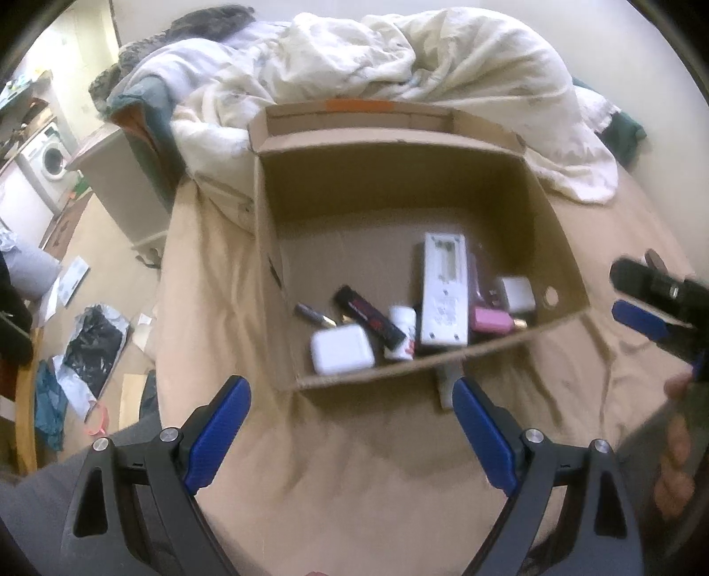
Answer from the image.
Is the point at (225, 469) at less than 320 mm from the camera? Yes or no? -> Yes.
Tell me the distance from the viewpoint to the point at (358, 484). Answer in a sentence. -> I'd estimate 195 mm.
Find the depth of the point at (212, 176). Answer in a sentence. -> The depth is 267 mm.
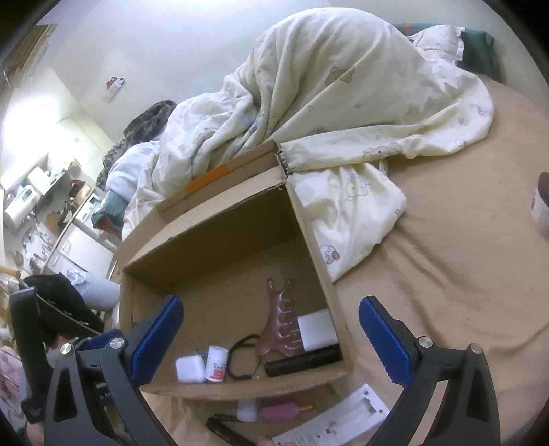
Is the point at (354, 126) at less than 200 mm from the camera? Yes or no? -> No.
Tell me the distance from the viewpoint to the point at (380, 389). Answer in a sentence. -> I'd estimate 151 mm.
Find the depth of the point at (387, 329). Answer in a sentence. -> The depth is 74 mm.
